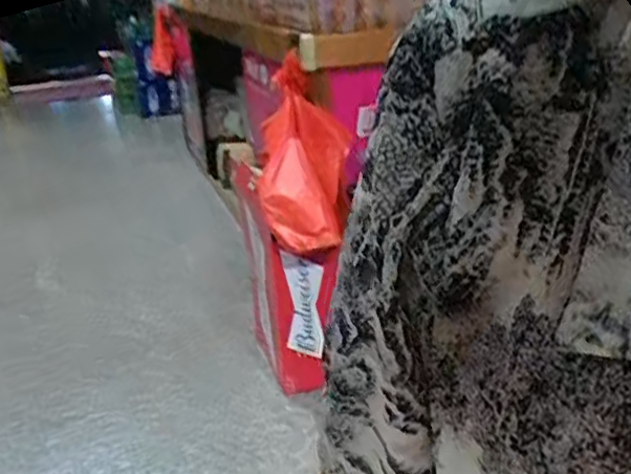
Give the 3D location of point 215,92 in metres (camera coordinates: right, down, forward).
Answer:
(-0.284, -0.409, 1.858)

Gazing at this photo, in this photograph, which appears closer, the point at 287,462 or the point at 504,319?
the point at 504,319

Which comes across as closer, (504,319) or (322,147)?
(504,319)

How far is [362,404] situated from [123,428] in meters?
0.96

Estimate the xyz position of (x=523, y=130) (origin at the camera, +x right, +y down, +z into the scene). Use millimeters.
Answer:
(70, -36, 220)

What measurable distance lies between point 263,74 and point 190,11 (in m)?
0.49

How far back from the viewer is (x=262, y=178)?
3.459ft

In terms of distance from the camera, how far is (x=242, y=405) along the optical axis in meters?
1.21

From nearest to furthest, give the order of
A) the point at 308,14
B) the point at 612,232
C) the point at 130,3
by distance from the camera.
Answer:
the point at 612,232 → the point at 308,14 → the point at 130,3

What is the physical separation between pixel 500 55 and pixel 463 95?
0.061 ft

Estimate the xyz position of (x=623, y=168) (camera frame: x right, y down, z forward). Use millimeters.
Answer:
(90, -20, 192)

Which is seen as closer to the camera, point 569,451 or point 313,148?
point 569,451

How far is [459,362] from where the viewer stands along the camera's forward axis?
0.24 metres

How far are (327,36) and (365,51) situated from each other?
0.08 meters

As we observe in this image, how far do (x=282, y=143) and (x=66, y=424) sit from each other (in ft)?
2.04

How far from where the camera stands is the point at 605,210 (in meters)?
0.20

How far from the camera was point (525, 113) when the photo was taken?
8.61 inches

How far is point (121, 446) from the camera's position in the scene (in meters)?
1.12

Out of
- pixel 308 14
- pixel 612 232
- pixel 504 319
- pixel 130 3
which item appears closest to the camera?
pixel 612 232

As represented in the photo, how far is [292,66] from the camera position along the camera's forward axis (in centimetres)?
104.9

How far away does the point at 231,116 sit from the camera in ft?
5.97

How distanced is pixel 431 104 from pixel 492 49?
0.03m

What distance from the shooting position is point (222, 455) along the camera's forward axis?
3.630 feet
